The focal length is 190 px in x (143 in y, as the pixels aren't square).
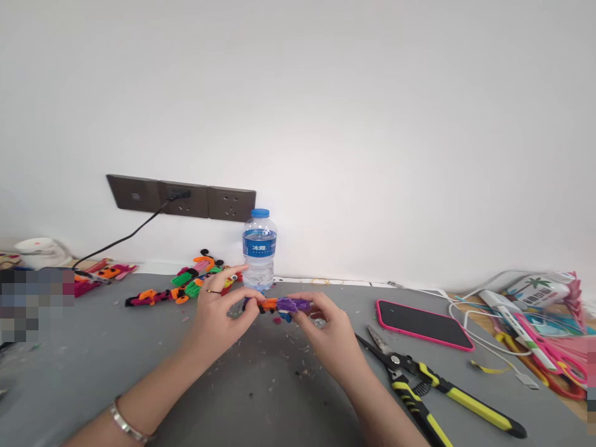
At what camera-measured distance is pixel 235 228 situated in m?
0.387

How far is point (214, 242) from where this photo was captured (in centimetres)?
40.8

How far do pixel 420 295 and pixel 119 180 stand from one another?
2.262ft

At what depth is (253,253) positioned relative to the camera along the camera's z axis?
34.0 centimetres

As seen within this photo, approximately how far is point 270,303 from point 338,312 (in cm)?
9.5

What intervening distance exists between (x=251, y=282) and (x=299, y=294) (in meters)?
0.139

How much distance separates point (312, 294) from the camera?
0.922 feet

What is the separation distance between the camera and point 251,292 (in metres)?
0.267

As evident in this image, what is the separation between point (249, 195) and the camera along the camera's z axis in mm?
334

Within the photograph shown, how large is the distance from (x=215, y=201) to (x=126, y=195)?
0.527 ft

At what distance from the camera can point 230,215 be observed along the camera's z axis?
1.167 feet

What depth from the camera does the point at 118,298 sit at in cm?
32.5

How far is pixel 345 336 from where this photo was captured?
236mm

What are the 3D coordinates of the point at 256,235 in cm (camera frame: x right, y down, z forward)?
(-7.5, 2.8, 33.6)

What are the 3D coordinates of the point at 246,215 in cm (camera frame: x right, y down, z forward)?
(-9.8, -1.9, 35.3)

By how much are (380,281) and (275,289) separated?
0.878 ft

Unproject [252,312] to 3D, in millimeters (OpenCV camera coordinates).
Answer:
(-60, 155, 247)
